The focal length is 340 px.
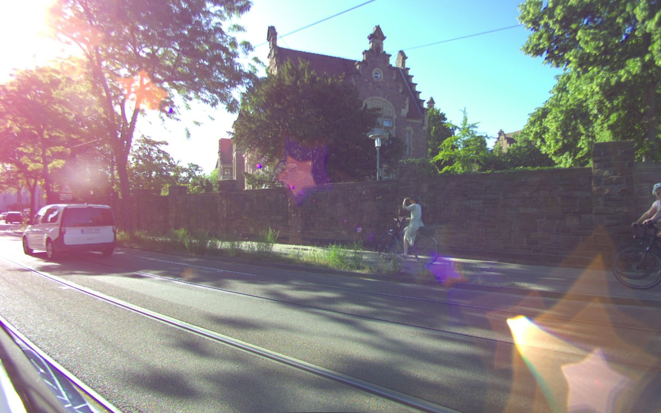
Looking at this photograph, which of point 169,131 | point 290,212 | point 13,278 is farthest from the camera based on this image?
point 169,131

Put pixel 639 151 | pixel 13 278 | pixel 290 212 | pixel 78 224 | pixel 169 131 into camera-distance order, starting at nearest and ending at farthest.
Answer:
1. pixel 639 151
2. pixel 13 278
3. pixel 78 224
4. pixel 290 212
5. pixel 169 131

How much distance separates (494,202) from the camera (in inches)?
357

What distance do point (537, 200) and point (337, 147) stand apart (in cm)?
1305

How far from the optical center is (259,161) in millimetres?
24152

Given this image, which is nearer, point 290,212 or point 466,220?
point 466,220

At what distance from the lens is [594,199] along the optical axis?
304 inches

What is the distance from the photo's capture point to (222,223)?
1634 centimetres

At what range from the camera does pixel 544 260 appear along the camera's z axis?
827 centimetres

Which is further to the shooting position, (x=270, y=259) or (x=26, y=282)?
(x=270, y=259)

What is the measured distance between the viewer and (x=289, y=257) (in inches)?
395

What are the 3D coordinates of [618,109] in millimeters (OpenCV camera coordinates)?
(12754, -4028, 14941)

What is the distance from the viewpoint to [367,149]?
59.6ft

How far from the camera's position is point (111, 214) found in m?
11.5

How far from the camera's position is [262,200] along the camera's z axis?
48.3 feet

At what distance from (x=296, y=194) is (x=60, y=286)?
26.0 ft

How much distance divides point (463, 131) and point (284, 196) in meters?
35.6

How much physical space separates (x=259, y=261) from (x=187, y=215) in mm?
10424

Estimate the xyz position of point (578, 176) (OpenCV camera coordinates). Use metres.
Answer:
(5.85, -0.65, 7.94)

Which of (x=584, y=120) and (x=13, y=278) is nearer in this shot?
(x=13, y=278)

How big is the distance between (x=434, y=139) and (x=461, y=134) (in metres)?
19.7

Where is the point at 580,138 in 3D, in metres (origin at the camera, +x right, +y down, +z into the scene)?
(11.83, -3.02, 15.90)

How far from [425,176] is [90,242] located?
34.0 feet
